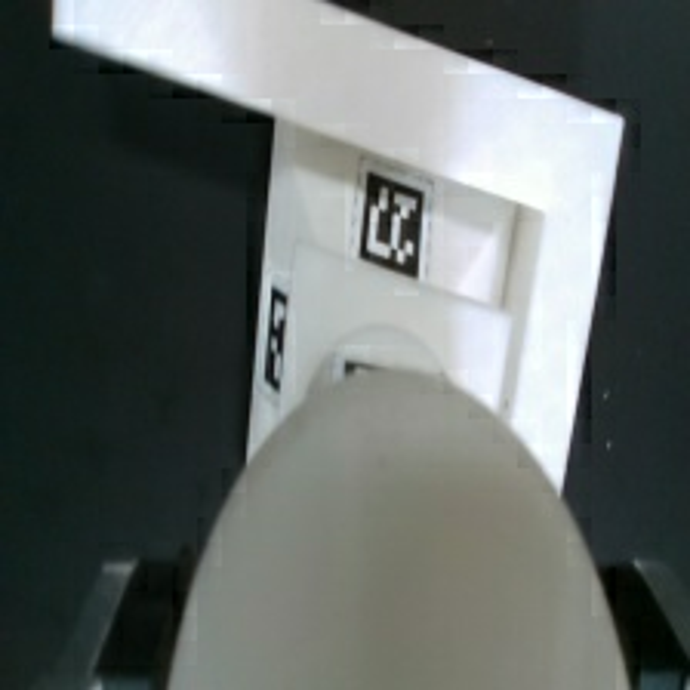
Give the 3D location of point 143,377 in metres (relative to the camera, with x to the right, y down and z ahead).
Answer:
(-0.080, 0.008, 0.189)

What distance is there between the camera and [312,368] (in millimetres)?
123

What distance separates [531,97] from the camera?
0.150m

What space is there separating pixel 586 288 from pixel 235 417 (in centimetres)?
12.9

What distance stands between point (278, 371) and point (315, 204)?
3.6 cm

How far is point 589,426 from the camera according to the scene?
195 mm

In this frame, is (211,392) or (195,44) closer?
(195,44)

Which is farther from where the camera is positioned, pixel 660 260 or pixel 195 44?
pixel 660 260

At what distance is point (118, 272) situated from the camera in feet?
0.601

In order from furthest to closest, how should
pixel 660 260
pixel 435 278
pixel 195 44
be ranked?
pixel 660 260, pixel 435 278, pixel 195 44

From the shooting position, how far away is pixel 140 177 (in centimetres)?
17.9

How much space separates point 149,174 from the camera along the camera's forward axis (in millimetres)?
179

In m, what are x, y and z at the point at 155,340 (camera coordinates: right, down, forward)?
(-0.074, 0.000, 0.187)

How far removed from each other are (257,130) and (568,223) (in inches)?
4.24

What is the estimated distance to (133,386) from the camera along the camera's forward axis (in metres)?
0.189

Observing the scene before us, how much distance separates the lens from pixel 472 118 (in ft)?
0.493

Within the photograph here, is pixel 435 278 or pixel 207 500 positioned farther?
pixel 207 500

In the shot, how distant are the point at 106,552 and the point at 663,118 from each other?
0.770 feet

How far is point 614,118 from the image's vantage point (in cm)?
15.2

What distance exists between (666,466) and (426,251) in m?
0.117

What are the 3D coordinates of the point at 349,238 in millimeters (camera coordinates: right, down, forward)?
(0, -19, 161)

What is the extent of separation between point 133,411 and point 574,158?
16.6 centimetres

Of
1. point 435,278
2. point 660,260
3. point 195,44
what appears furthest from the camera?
point 660,260
